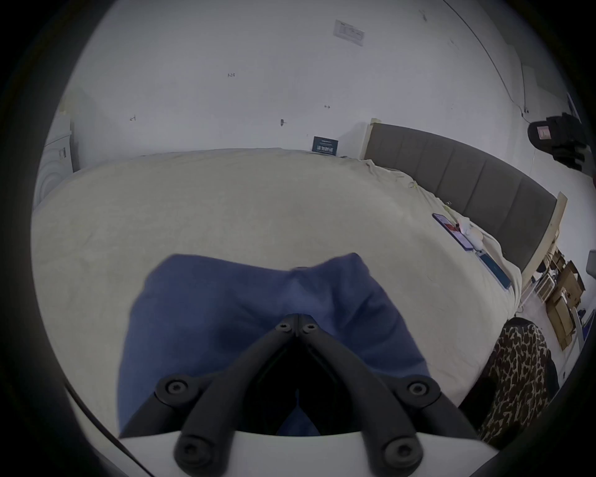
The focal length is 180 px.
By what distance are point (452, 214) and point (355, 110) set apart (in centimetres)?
93.7

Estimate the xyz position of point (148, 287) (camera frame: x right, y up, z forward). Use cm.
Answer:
(-15.9, -5.1, 13.8)

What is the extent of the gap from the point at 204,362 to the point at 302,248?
0.181 metres

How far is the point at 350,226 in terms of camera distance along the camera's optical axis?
0.313 meters

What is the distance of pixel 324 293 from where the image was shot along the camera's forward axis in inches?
6.72

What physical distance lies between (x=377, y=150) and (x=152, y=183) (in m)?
1.125

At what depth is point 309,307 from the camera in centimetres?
16.0

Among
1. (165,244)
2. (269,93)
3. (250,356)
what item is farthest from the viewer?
(269,93)

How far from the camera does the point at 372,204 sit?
41.7 cm

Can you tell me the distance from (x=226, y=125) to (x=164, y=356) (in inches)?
43.72

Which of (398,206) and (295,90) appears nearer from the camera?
(398,206)

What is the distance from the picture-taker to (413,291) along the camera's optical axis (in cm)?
21.0

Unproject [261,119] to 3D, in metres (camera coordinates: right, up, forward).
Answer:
(-0.222, 0.709, 0.876)

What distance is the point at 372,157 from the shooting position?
0.984 m

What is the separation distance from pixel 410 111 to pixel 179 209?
166.9 centimetres

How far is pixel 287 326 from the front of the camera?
0.091 metres

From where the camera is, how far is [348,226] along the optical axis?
312mm

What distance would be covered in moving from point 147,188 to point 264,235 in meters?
0.342

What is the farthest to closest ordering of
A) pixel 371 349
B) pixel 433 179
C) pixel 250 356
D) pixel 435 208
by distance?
pixel 433 179
pixel 435 208
pixel 371 349
pixel 250 356

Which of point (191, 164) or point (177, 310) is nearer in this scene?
point (177, 310)

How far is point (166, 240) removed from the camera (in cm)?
20.2

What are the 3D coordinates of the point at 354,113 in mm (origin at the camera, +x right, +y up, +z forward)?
(378, 856, 966)
